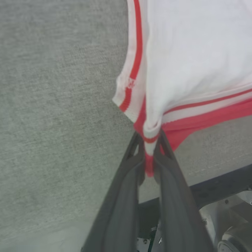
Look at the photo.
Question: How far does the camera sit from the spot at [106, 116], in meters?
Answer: Around 0.133 meters.

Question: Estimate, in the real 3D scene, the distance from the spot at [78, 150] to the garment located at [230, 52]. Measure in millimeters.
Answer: Around 136 millimeters.

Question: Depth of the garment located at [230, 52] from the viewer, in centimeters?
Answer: Around 11.2 centimeters.

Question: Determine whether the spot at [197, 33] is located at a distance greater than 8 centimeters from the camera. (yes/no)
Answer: Yes.

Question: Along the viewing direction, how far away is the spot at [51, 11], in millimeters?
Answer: Around 120 millimeters.

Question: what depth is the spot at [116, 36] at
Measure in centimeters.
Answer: Around 12.2 centimeters.

